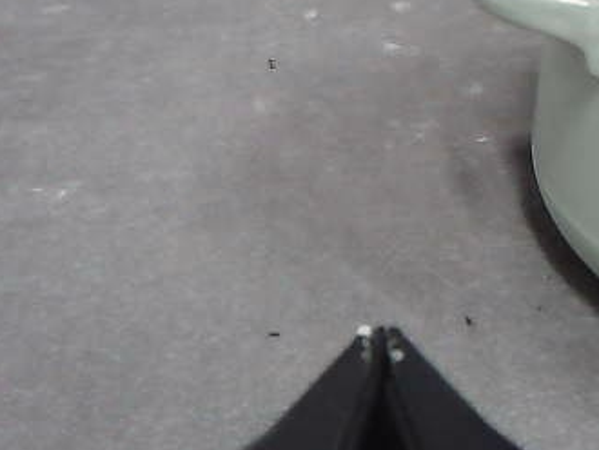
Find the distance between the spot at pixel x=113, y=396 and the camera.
29.5 centimetres.
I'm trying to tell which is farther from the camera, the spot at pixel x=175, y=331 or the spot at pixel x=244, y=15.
The spot at pixel x=244, y=15.
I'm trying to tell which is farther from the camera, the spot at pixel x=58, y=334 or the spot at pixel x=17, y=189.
The spot at pixel x=17, y=189.
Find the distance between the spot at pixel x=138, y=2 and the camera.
61.7 centimetres.
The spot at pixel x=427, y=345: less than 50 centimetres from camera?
Yes.
